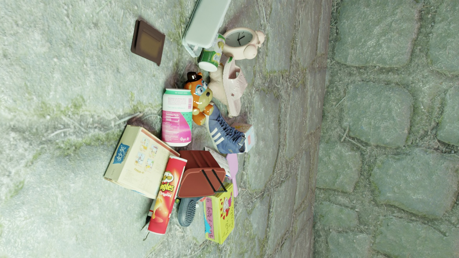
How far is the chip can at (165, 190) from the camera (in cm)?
92.9
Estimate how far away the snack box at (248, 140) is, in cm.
137.5
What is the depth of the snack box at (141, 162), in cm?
91.0
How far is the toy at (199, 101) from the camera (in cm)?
107.0
